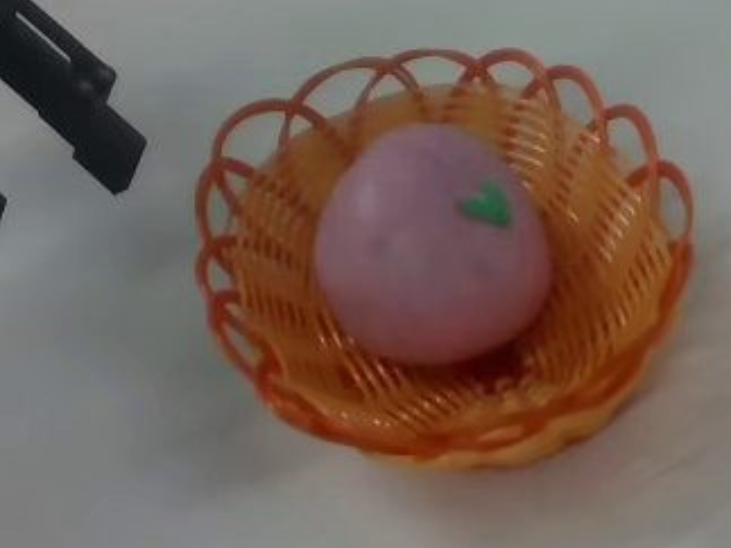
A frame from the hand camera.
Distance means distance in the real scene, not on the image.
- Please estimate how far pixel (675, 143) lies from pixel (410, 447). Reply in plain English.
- Just about 6.8 inches.
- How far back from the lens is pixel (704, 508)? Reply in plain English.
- Roughly 15.1 inches from the viewpoint.
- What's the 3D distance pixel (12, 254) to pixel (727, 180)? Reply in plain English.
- approx 11.4 inches
